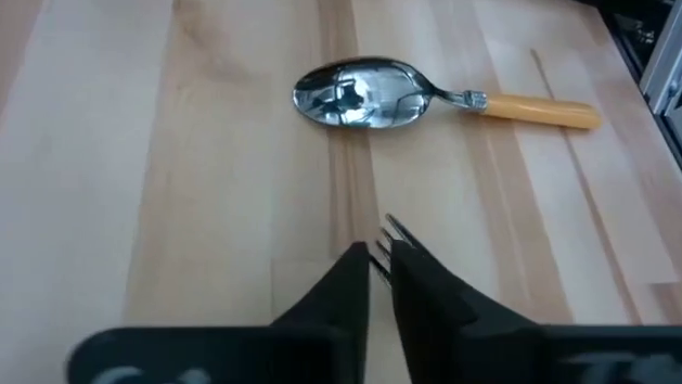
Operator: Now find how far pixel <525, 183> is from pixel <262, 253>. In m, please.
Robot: 0.138
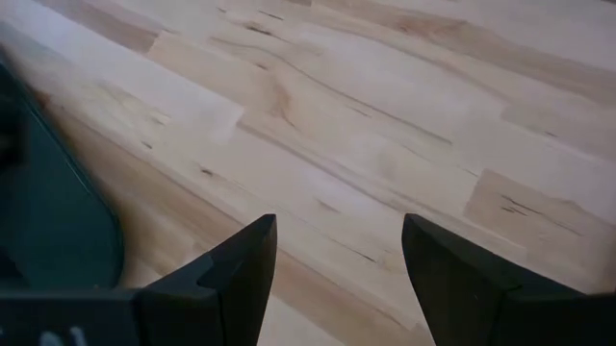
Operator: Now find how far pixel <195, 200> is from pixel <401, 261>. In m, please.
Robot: 0.194
